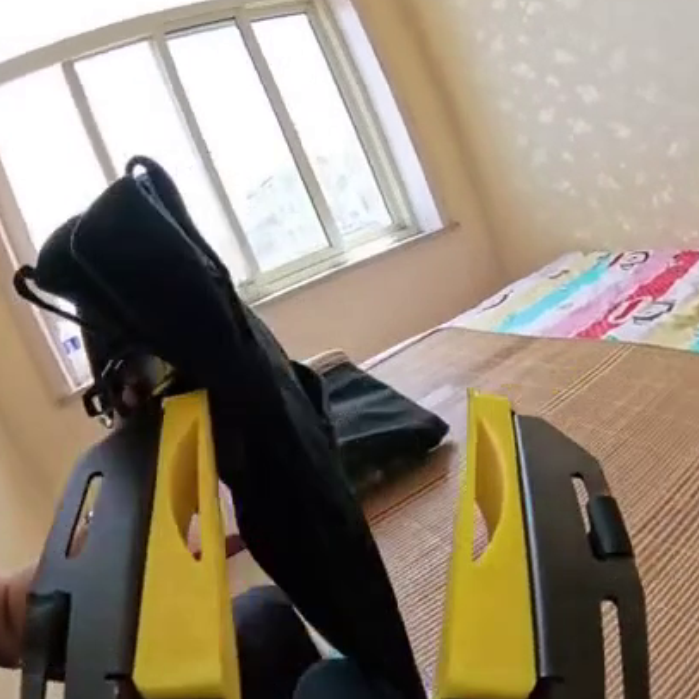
<question>Tell me the distance from the camera to point (358, 429). Answer in m.</question>
<answer>0.88</answer>
<question>How far is point (274, 252) from where the picture was taken in m?</question>
<answer>2.20</answer>
<question>For this image, is the camera closer to point (355, 142) or not, when compared with point (510, 123)? Answer yes or no.</question>
<answer>No</answer>
<question>Between point (513, 243) and point (102, 114), which is nearer the lens?</question>
<answer>point (102, 114)</answer>
<question>What's the straight distance from point (513, 243) over to point (102, 114) in m?</question>
<answer>2.03</answer>
<question>What is the distance between point (355, 142) and point (358, 429), measured point to point in m?</question>
<answer>1.95</answer>
